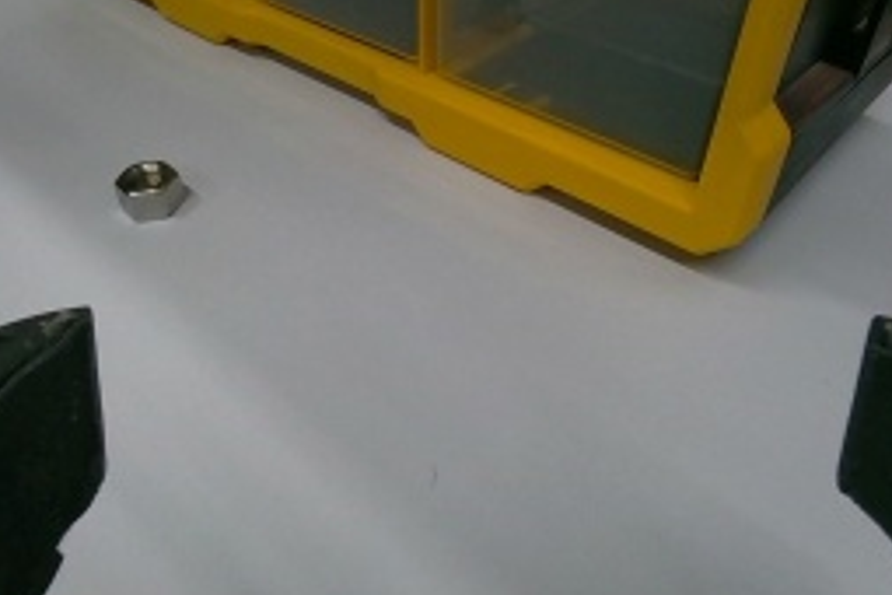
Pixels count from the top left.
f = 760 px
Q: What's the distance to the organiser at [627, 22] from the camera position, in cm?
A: Around 23.0 centimetres.
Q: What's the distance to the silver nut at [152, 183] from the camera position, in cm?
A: Around 28.0 centimetres.
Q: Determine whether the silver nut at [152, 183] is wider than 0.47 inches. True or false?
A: true
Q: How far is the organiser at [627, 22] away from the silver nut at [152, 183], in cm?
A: My estimate is 17.3 centimetres.
